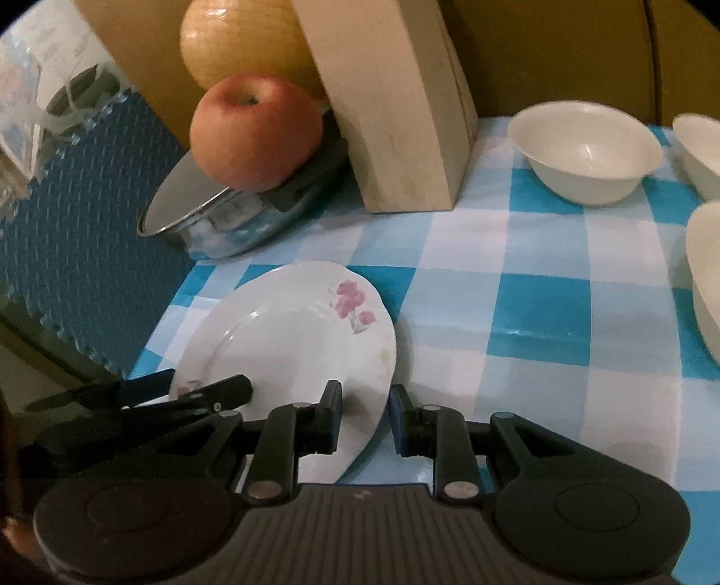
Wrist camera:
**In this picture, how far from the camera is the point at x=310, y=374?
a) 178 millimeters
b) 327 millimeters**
a

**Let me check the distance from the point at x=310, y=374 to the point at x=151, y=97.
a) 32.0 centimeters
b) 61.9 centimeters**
b

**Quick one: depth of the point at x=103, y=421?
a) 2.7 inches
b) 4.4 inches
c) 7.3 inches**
b

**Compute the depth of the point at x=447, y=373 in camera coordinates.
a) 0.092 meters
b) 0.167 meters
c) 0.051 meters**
b

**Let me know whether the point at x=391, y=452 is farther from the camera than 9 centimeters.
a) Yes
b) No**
a

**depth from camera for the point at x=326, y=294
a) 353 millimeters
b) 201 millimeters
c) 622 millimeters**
b

